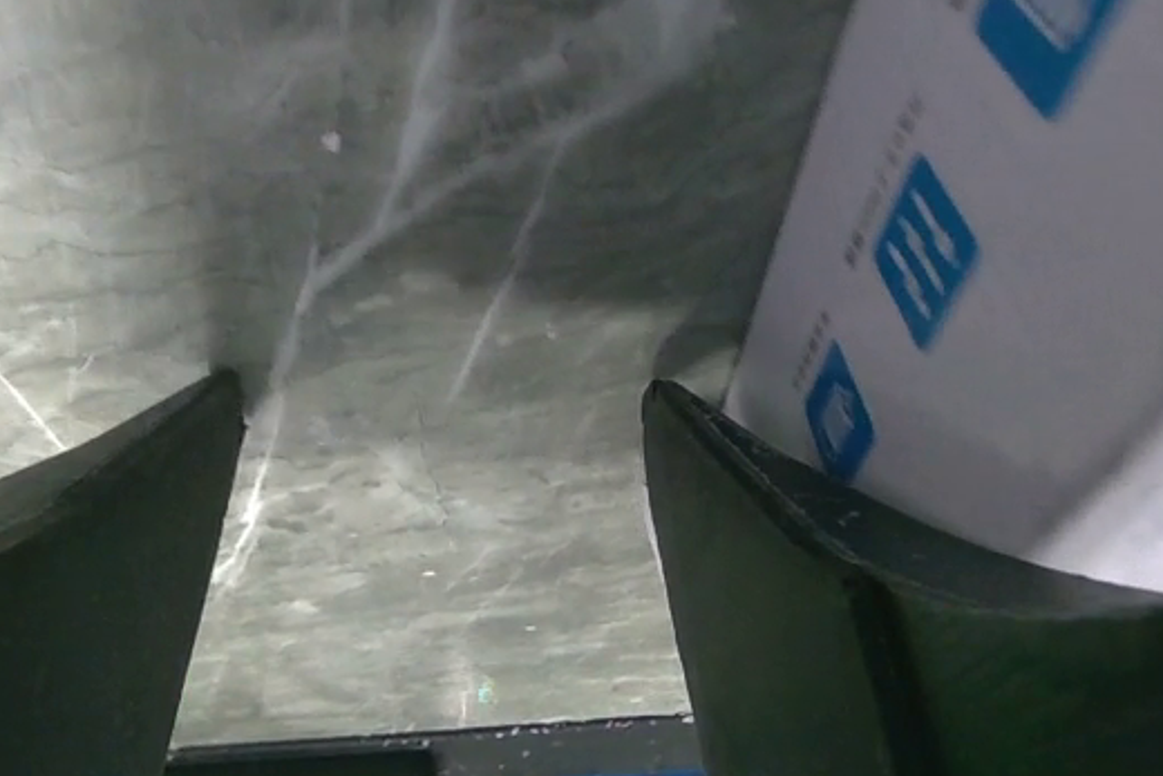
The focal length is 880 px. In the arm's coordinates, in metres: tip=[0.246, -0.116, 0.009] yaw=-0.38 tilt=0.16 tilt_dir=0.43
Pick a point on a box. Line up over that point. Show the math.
Box: pixel (967, 347)
Spot straight below the gripper: (439, 377)
Error right in the image ≈ 0.051 m
Error up in the image ≈ 0.052 m
Image right, in the arm's axes = (cos(yaw), sin(yaw)) = (cos(-0.38), sin(-0.38)) = (0.929, -0.371)
Image up, in the arm's axes = (-sin(yaw), cos(yaw)) = (0.371, 0.929)
Move = error right × image right + error up × image up = 0.051 × (0.929, -0.371) + 0.052 × (0.371, 0.929) = (0.067, 0.029) m
New position = tip + move = (0.246, -0.116) + (0.067, 0.029) = (0.313, -0.087) m
Length of the move = √(0.067² + 0.029²) = 0.073 m
Lined up before the move (within 0.02 m)? 0.073 ≥ 0.02, so no
